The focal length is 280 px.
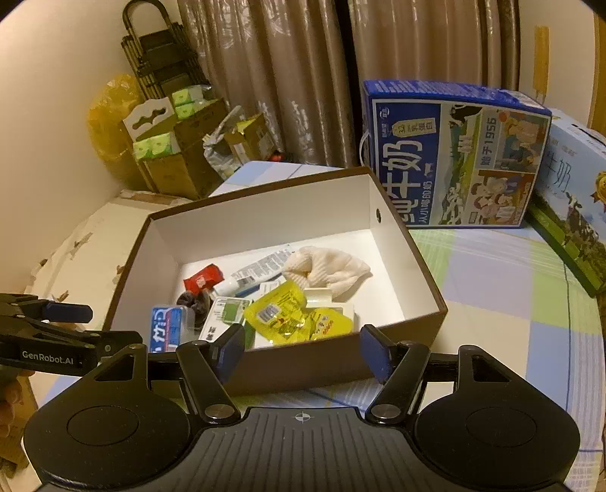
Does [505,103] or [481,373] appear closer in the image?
[481,373]

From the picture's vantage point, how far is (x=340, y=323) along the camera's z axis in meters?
0.309

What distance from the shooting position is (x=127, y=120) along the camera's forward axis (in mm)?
1096

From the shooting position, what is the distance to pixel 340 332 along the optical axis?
30.1cm

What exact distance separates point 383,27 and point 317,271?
50.33 inches

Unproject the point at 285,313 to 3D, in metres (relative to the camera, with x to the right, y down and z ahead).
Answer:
(-0.020, 0.058, 0.316)

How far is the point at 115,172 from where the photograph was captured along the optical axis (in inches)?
54.71

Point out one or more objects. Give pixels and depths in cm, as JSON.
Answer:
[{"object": "blue packet", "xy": [166, 328], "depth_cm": 31.7}, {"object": "white tube", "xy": [258, 271], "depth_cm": 41.1}, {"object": "yellow pouch", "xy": [292, 316], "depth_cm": 31.0}, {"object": "green-and-white carton", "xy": [224, 316], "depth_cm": 34.4}, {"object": "cream cloth", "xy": [328, 269], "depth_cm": 34.9}, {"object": "red sachet", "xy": [201, 279], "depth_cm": 40.3}]

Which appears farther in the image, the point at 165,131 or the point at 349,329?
the point at 165,131

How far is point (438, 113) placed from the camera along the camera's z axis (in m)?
0.292

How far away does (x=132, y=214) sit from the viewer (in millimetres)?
1234

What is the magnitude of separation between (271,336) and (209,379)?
0.780 ft

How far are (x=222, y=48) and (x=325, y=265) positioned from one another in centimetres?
174.1

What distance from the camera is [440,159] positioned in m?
0.341

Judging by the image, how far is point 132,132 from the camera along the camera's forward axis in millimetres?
1136

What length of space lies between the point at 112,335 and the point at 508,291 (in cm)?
45.9

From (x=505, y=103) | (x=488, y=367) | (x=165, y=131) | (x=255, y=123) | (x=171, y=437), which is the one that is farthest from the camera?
(x=165, y=131)

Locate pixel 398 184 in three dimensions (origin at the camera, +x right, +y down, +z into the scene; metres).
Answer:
(0.138, -0.112, 0.383)
